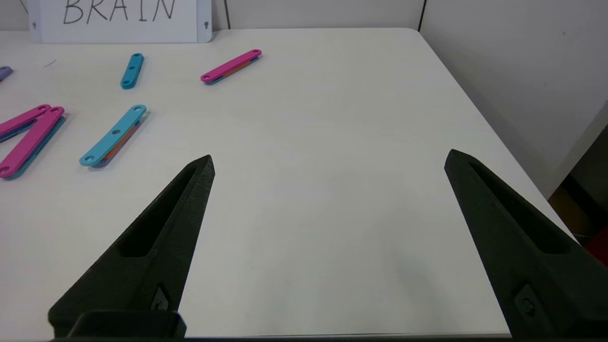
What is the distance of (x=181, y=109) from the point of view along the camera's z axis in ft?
1.380

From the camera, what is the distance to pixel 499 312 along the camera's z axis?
218mm

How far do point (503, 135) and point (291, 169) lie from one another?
362 mm

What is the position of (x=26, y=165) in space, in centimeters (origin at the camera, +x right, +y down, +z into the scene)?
(-31.0, -1.1, 33.9)

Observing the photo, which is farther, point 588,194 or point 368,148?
point 588,194

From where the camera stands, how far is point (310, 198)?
0.301 metres

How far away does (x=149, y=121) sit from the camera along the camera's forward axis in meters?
0.399

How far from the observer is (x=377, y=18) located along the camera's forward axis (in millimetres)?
640

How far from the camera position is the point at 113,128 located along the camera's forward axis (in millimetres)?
370

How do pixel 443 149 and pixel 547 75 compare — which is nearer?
pixel 443 149

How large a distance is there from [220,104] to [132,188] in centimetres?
17.1

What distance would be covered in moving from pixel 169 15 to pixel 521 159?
2.177ft

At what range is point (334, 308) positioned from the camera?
0.734 feet

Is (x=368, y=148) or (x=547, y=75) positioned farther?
(x=547, y=75)

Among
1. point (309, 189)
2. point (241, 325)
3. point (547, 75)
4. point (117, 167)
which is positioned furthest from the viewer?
point (547, 75)

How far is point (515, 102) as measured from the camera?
0.449 meters

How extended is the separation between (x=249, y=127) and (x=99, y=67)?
0.332 meters

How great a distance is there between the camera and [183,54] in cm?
55.6

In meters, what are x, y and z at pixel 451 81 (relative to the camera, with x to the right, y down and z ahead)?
(0.221, -0.144, 0.470)

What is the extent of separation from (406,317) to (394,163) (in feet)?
0.548

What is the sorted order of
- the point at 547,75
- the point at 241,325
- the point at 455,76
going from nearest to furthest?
the point at 241,325 → the point at 547,75 → the point at 455,76

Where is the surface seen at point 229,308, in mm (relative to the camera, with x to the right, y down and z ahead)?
(-56, 98, 226)

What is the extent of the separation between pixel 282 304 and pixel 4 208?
289mm
